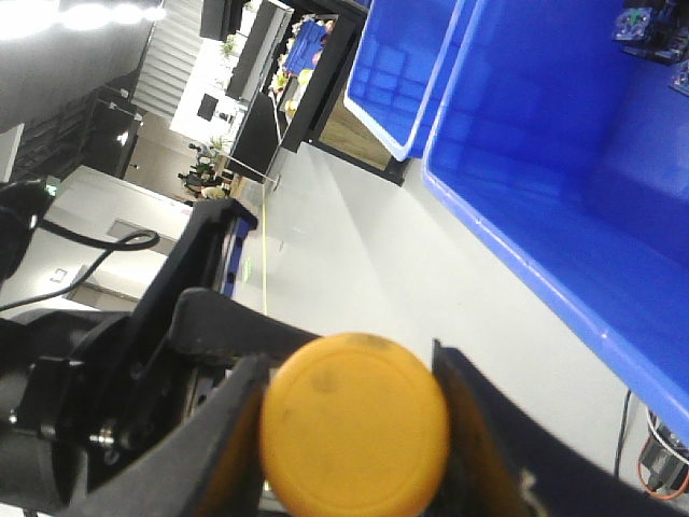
Need the closer of point 596,64 and point 392,490 to the camera.
Point 392,490.
Which is the far one, point 510,203 or point 467,466?
Point 510,203.
please estimate depth for point 289,419
About 10.3 centimeters.
How far is point 612,61 from where the picture was taken?
About 46.3 centimeters.
From the camera, how far is point 100,427?
About 15.8 centimeters.
Measure point 392,490 to point 100,427, straight line.
About 10.0 centimeters.
What's the straight distance from point 596,64 over to point 467,466?
About 46.3 centimeters.
